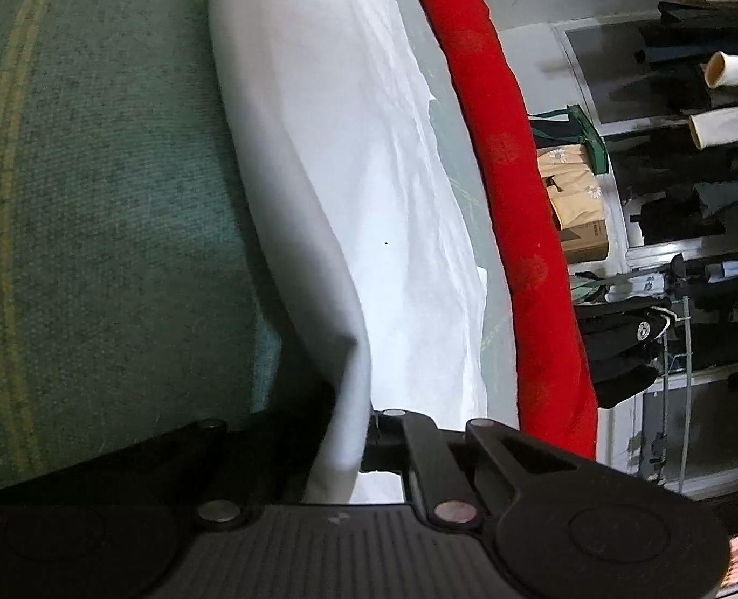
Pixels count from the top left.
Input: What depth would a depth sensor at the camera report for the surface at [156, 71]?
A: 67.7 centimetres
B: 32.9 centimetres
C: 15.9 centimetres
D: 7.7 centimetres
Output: D
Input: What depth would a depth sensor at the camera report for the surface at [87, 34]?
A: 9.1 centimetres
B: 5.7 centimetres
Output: B
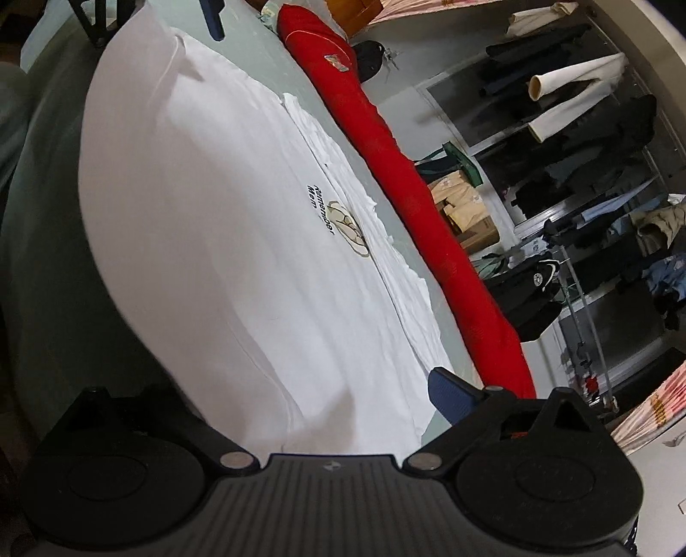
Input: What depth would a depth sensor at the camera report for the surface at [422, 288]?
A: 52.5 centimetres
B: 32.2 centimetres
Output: A
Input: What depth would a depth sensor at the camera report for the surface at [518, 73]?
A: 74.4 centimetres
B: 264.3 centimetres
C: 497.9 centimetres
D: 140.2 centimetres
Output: D
